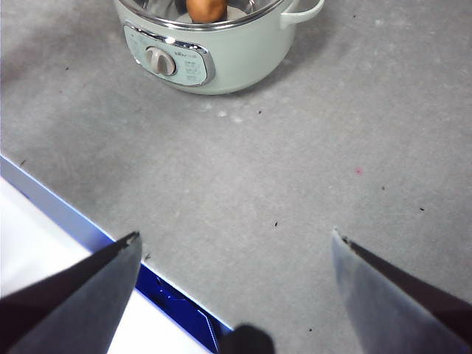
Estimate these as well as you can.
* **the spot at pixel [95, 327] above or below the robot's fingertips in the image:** below
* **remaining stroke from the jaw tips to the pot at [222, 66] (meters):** 0.319
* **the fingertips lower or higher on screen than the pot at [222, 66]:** lower
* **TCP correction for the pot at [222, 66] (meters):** 0.023 to the left, 0.049 up
